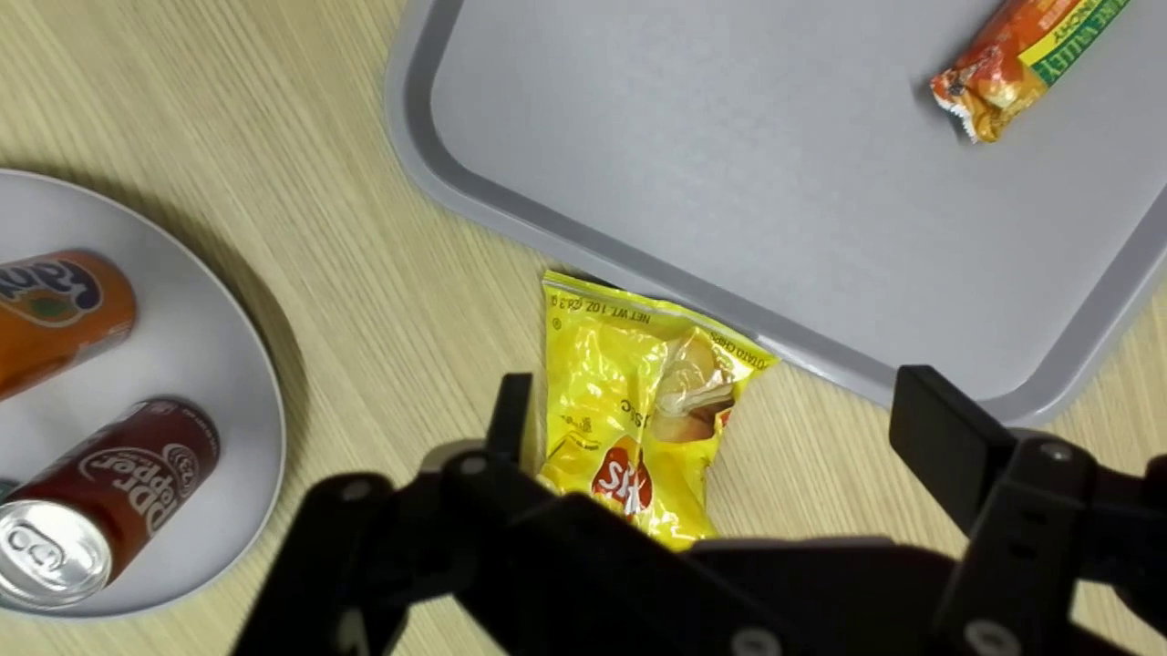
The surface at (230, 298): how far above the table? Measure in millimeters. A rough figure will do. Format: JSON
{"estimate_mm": 17}
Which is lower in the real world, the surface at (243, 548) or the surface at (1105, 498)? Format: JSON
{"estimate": "surface at (243, 548)"}
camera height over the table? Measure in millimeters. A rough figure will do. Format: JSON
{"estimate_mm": 359}
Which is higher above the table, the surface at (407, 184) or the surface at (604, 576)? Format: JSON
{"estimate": "surface at (604, 576)"}
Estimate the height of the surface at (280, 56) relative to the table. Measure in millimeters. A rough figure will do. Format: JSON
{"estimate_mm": 0}
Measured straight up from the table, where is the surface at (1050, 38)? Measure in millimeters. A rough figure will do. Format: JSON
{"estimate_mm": 30}
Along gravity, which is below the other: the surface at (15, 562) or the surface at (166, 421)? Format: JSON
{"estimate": "surface at (166, 421)"}
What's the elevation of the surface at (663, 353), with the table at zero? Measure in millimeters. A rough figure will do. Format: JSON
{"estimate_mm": 44}
